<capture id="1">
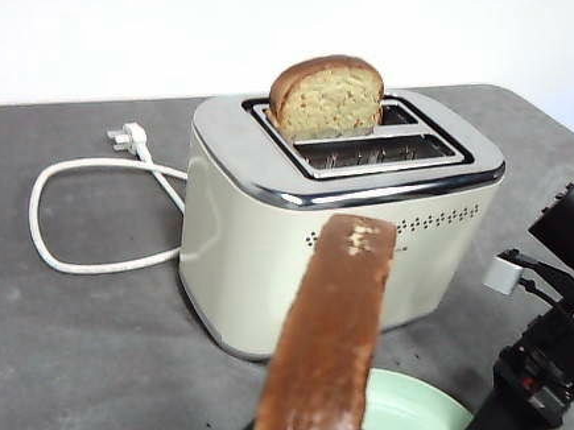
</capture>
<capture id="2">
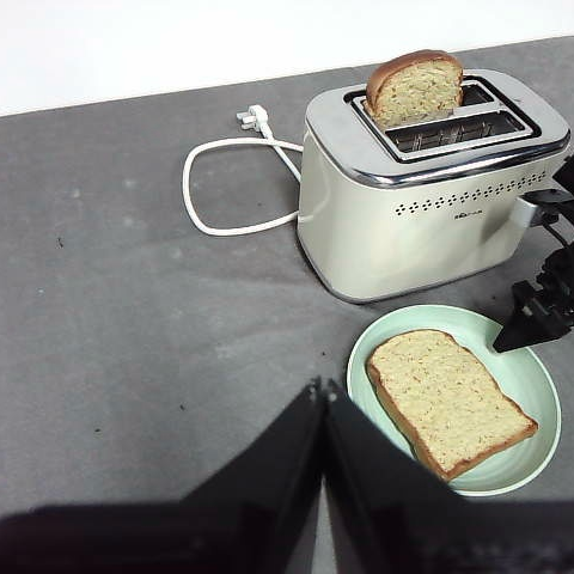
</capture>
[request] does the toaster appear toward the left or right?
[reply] right
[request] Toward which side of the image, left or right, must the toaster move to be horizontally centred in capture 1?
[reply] left
